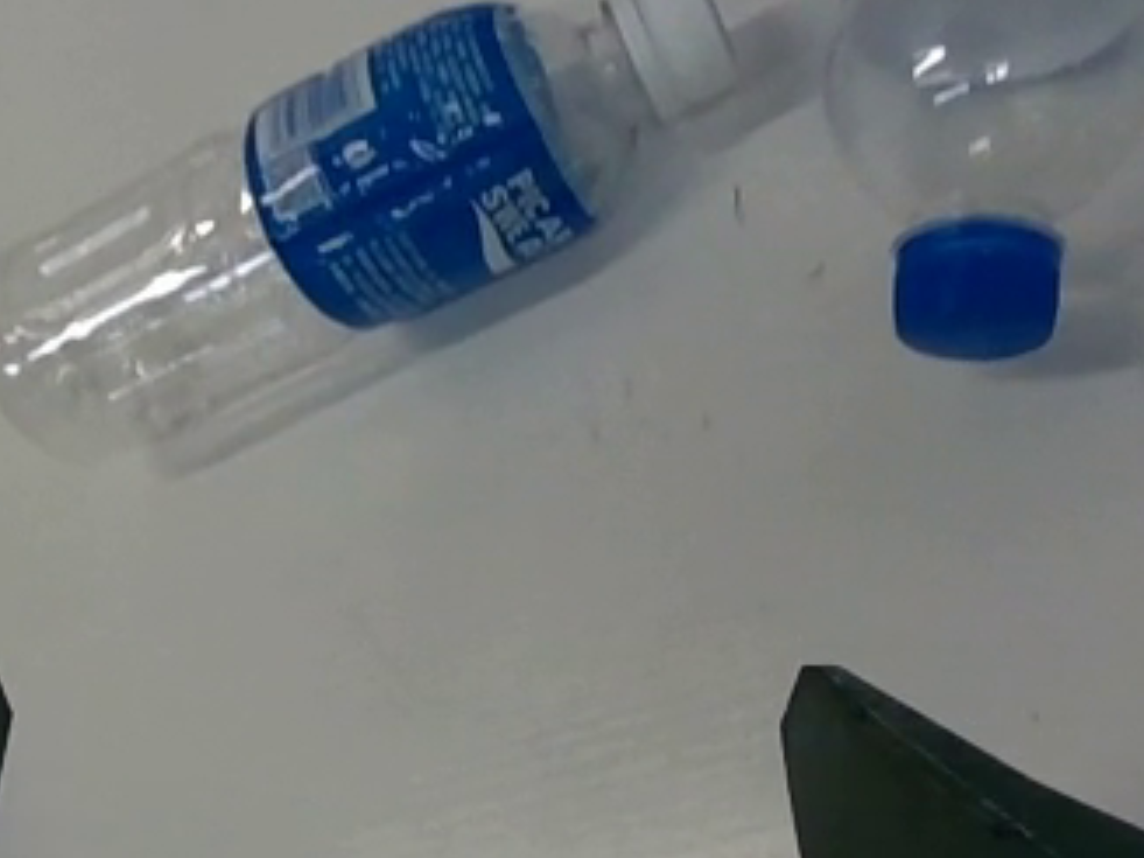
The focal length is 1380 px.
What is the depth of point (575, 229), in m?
0.34
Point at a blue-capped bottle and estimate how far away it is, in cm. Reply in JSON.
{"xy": [995, 40], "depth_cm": 26.0}
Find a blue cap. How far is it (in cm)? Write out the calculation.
Position in the image: (974, 281)
Edges: (897, 288), (1058, 288)
Size in the image = 1058 - 897 = 161 px
Physical size ~ 2.9 cm
Depth = focal length * physical size / size in the image = 1380 * 2.9 / 161 = 24.9 cm
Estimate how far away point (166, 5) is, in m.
0.47
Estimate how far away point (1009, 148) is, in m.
0.27
